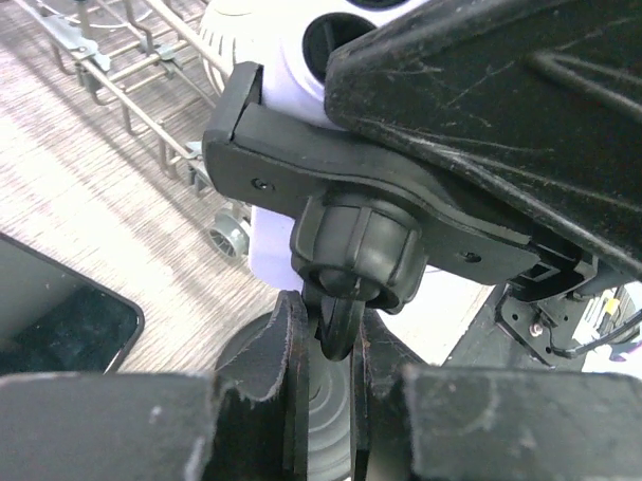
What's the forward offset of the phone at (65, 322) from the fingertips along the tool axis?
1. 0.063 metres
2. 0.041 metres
2

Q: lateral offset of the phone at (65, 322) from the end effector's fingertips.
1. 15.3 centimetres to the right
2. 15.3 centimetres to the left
2

